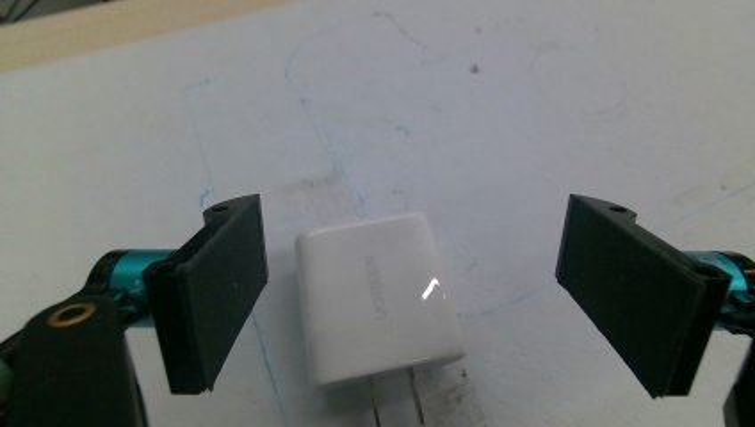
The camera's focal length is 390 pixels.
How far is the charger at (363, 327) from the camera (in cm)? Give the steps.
Actual size ≈ 4.4 cm
Edge pixels: (304, 337), (452, 312)
Size in pixels = √((452 - 304)² + (337 - 312)²) = 150 px
Distance from the camera = focal length · actual size / size in pixels = 390 · 4.4 / 150 = 11.4 cm
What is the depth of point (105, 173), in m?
0.169
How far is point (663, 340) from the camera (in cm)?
7.1
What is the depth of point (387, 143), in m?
0.180
